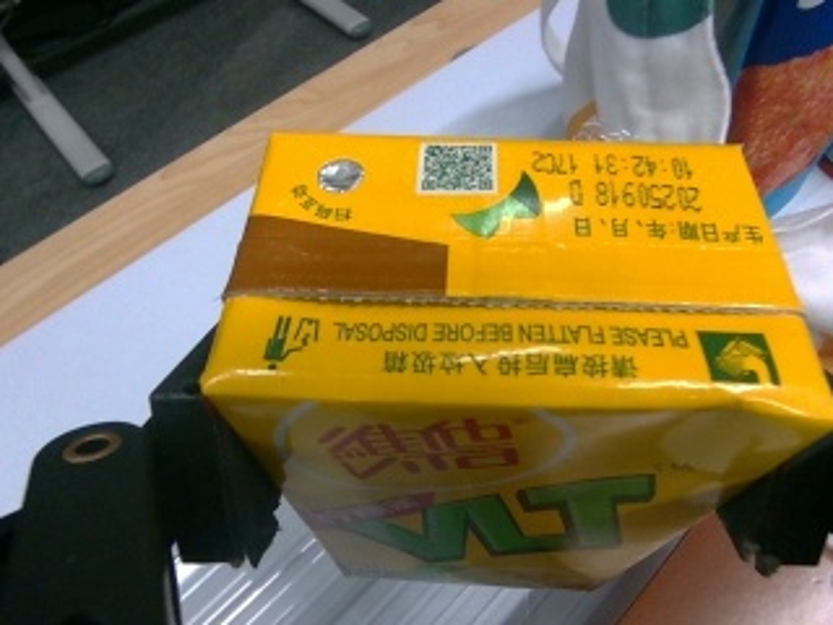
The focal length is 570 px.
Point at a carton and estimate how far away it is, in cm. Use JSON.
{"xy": [514, 371], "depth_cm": 6.3}
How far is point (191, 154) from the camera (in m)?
0.39
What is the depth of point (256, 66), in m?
1.46
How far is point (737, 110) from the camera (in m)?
0.24
